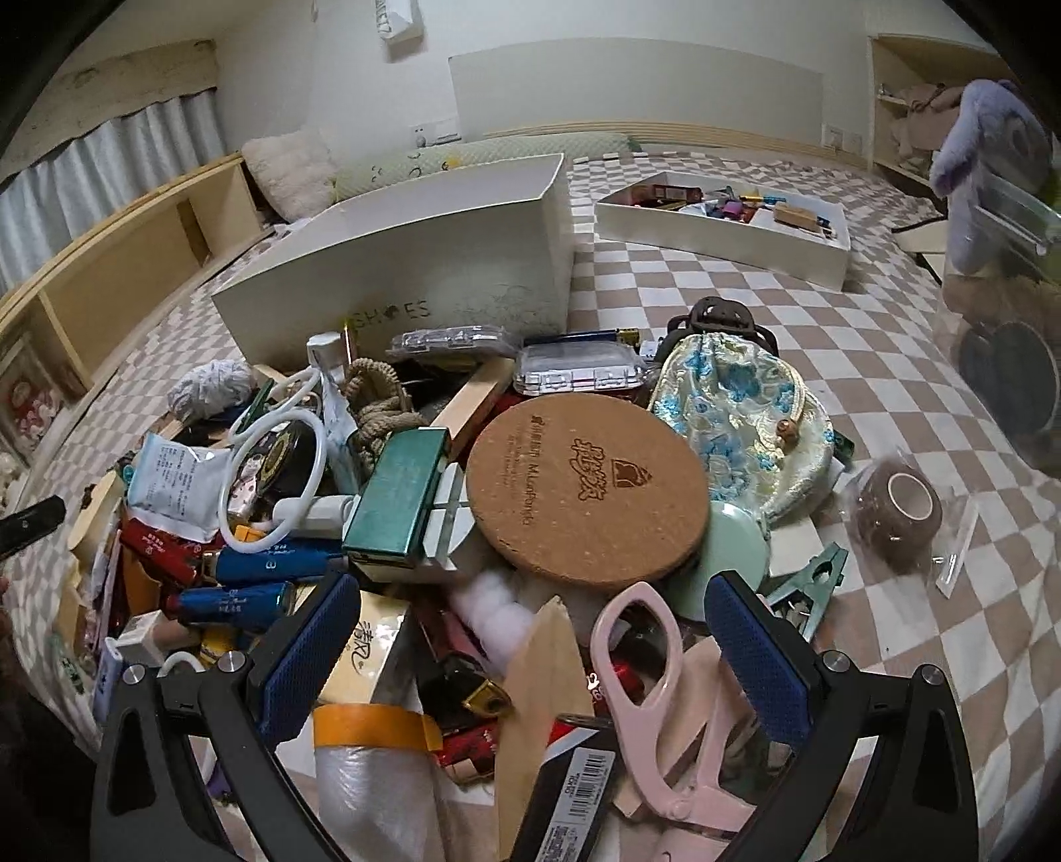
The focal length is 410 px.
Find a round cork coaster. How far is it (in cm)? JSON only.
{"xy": [583, 489], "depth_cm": 14.9}
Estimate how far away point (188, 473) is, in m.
0.198
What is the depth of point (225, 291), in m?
0.258
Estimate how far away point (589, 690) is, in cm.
11.5
